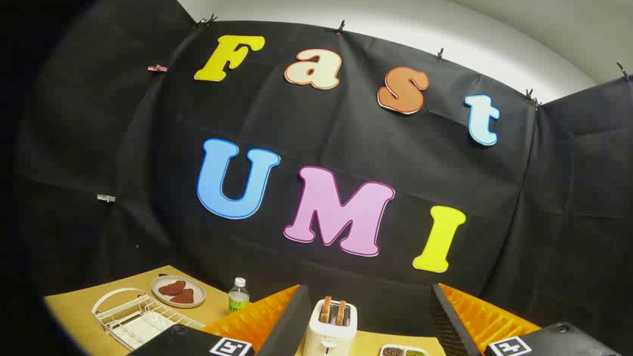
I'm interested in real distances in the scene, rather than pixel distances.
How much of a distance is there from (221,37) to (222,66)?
0.257 metres

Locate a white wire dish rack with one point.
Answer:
(139, 320)

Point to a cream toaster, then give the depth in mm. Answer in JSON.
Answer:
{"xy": [330, 330], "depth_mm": 474}

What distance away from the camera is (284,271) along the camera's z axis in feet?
2.700

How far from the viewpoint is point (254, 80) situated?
94.6cm

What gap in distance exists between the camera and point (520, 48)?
97.8cm

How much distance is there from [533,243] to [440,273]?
0.434 meters

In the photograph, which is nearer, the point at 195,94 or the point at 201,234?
the point at 201,234

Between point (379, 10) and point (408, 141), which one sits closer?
point (408, 141)

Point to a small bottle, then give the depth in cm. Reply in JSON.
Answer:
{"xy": [238, 295], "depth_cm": 57.2}

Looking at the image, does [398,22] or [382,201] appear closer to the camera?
[382,201]

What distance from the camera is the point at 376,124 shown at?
884 mm

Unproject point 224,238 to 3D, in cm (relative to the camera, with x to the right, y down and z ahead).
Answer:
(-35.6, 24.9, 86.0)

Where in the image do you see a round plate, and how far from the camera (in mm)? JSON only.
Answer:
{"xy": [178, 290], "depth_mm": 654}

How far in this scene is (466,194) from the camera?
0.828 m

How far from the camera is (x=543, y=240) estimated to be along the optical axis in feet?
2.084

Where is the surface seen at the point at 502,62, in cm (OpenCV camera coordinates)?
(99.4, -80.1, 95.9)

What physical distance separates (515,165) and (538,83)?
0.742 m

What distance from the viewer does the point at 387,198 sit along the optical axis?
83.7 centimetres

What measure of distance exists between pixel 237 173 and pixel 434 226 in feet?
2.512

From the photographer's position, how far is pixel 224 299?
73.4 centimetres
